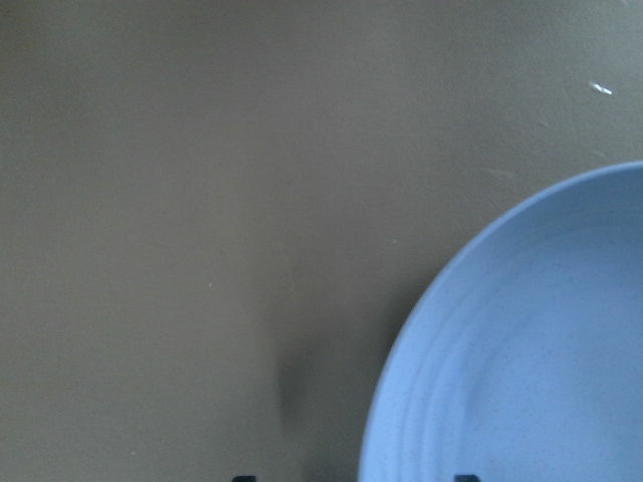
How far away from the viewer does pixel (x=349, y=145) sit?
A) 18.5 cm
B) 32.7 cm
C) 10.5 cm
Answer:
A)
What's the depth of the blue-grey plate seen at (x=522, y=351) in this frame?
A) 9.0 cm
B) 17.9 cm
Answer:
B)
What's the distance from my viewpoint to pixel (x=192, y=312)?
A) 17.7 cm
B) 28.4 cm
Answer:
A)
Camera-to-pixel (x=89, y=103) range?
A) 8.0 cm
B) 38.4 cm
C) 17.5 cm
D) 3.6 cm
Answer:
C)
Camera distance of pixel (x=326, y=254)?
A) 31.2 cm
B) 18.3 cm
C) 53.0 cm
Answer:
B)
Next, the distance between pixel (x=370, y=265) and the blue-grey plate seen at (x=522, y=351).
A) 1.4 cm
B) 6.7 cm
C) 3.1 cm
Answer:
B)
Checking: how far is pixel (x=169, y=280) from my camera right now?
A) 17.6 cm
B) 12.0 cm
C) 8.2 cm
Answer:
A)
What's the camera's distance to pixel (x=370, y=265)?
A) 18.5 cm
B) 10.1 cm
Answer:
A)
